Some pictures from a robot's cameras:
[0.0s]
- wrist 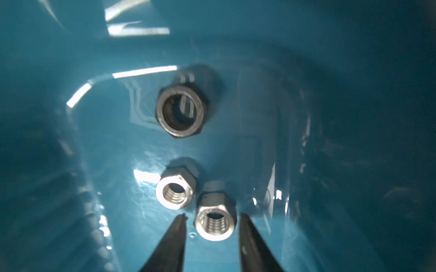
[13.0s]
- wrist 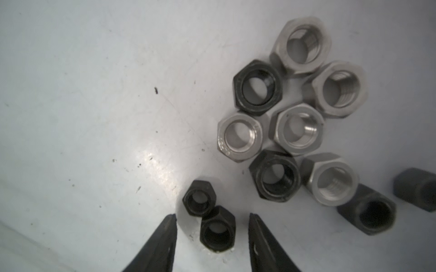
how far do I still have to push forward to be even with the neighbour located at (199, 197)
6 mm
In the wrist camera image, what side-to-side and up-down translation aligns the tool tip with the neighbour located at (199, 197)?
10 mm to the left, 13 mm up
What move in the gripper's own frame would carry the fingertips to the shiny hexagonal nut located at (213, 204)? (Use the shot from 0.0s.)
1 mm to the left, 14 mm up, 1 mm forward
